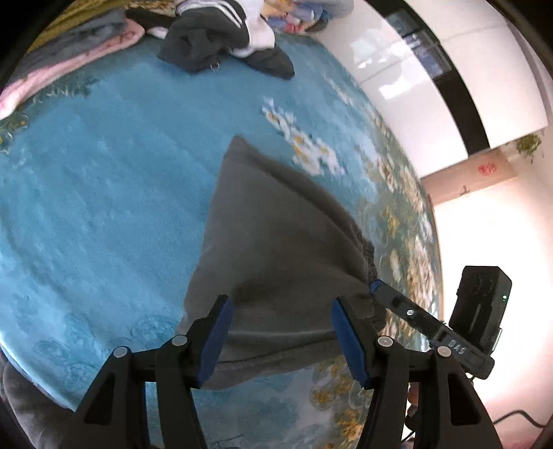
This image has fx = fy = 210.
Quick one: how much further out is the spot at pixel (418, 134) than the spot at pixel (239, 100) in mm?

1023mm

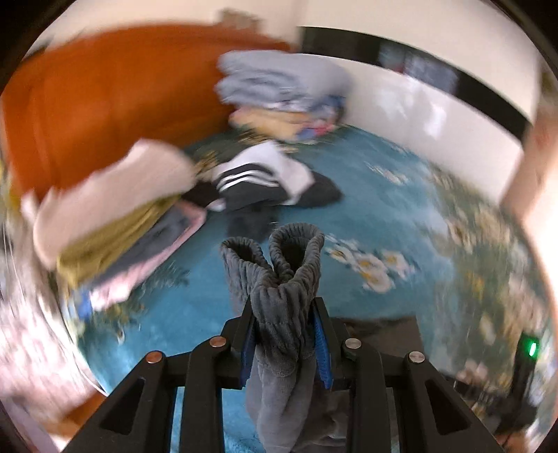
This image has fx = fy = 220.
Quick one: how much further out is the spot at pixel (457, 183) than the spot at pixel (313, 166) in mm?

207mm

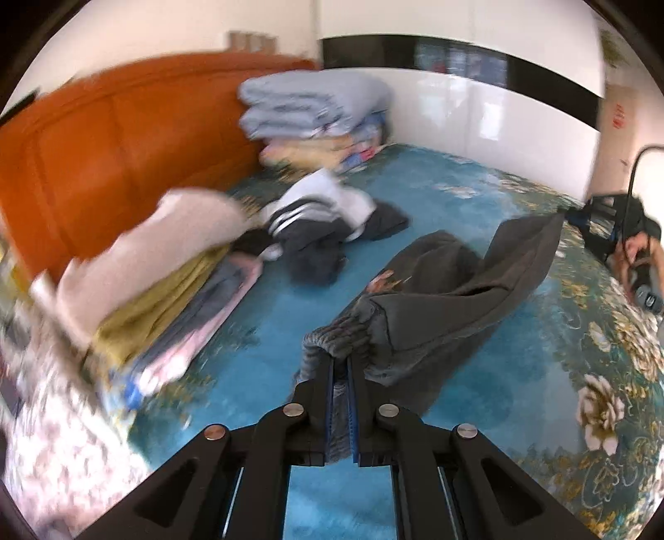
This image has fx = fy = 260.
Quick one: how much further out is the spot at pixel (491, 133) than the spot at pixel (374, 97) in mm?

383mm

